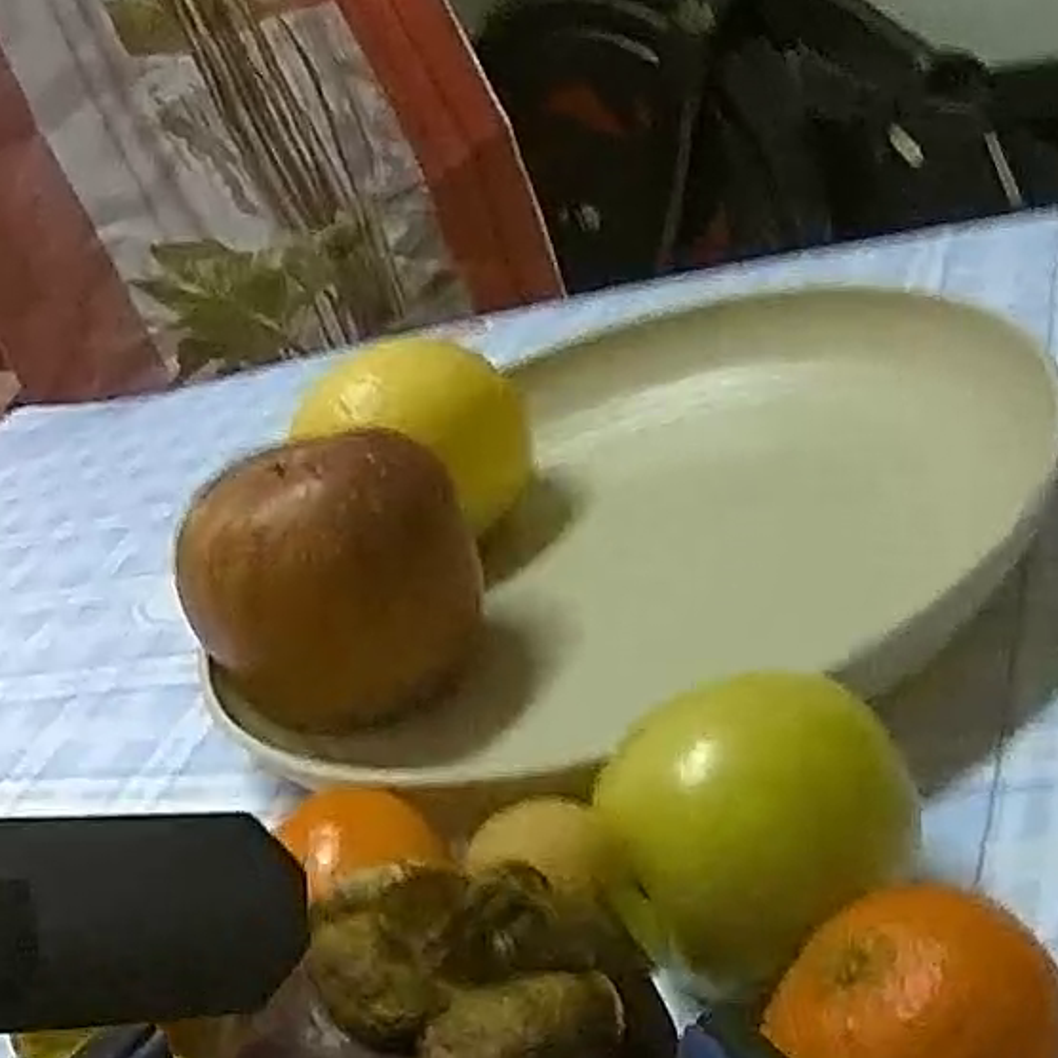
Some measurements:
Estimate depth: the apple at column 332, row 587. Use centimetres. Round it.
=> Roughly 27 cm
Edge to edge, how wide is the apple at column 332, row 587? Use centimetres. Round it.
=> Roughly 6 cm
